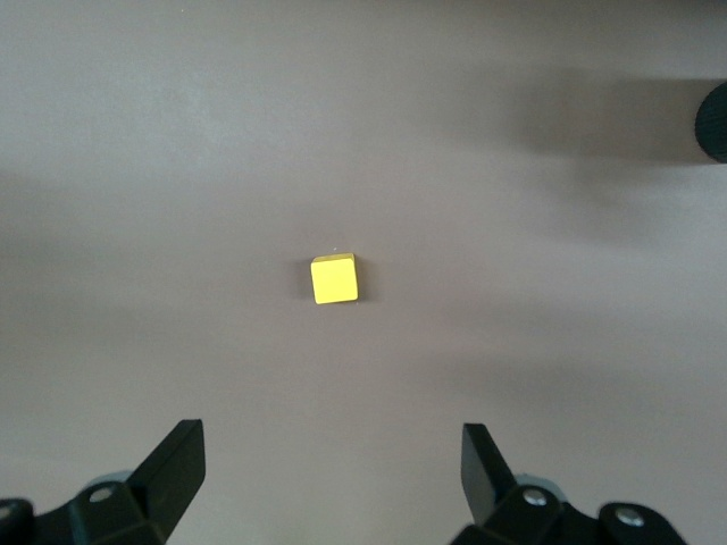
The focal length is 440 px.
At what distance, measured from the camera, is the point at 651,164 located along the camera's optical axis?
0.526 m

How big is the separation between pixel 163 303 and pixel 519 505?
0.562 m

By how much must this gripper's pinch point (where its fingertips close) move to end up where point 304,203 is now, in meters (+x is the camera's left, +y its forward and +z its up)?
(0.066, 0.383, 0.147)

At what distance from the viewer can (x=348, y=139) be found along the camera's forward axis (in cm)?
53.1

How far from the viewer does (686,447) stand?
591mm

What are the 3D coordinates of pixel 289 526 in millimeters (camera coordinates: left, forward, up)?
(112, 631, -365)

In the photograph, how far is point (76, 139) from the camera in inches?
21.25

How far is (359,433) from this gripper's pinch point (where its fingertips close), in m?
0.465

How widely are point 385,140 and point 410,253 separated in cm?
14.2

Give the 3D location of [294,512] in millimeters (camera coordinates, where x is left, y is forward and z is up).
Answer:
(103, 627, -343)

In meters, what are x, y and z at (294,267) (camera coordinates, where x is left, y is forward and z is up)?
(0.091, 0.562, 0.009)

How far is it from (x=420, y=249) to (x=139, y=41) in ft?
1.377

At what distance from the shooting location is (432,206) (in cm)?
54.3

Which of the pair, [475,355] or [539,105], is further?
[475,355]

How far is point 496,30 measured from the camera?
0.505 m

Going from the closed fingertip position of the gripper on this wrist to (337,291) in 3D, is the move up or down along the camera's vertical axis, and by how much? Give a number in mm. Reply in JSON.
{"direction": "up", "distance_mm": 40}

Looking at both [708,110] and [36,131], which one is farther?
[36,131]

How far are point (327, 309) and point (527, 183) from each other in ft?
0.966

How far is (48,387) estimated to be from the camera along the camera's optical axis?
601 millimetres

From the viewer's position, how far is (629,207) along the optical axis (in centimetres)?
53.6

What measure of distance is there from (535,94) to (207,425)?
60.2 cm

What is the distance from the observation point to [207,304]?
574 millimetres

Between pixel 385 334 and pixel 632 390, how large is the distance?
336mm

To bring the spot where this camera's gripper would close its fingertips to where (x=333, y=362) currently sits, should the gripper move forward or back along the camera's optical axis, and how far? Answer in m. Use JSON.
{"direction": "forward", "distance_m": 0.420}

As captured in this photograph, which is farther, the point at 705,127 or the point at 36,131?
the point at 36,131
